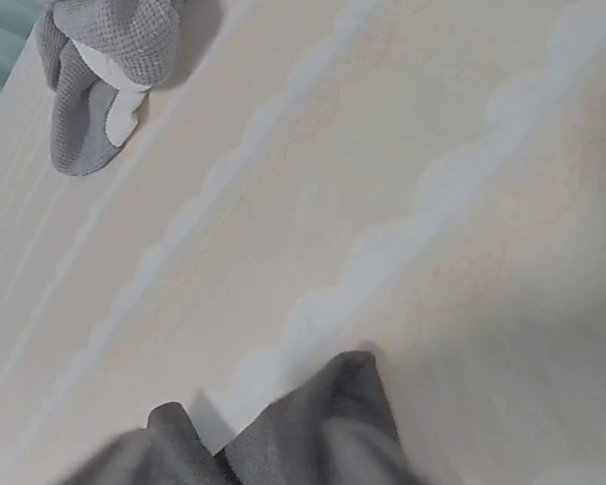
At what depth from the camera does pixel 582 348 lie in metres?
0.08

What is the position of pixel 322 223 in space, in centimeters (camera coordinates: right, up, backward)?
(0.6, 0.6, -12.9)

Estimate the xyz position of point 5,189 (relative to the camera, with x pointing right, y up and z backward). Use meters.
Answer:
(-0.427, 0.075, -0.466)

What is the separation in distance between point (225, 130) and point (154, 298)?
84 millimetres

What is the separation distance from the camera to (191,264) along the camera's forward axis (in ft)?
0.53

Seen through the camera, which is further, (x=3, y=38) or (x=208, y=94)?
(x=3, y=38)

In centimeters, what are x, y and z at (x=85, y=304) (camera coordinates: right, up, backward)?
(-12.9, -3.9, -21.3)

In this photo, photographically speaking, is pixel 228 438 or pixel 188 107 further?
pixel 188 107

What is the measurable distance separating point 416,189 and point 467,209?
16mm

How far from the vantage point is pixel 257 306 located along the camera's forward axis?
136mm

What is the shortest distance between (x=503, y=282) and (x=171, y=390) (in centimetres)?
12.7

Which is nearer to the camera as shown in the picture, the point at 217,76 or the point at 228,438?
the point at 228,438

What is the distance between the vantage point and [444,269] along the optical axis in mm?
104

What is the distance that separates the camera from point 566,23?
0.312ft

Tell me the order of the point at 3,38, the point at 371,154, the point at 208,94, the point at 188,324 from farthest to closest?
the point at 3,38 → the point at 208,94 → the point at 188,324 → the point at 371,154

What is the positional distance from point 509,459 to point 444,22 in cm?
12.6

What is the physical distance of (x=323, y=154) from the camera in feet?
0.45

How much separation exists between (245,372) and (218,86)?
135 millimetres

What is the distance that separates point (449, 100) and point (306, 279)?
0.231 ft

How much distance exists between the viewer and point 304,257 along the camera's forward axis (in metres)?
0.13

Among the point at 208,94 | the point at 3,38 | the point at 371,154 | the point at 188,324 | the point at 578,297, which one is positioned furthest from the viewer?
the point at 3,38

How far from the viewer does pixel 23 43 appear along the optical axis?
106.8cm

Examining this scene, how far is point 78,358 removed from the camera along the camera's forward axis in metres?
0.20
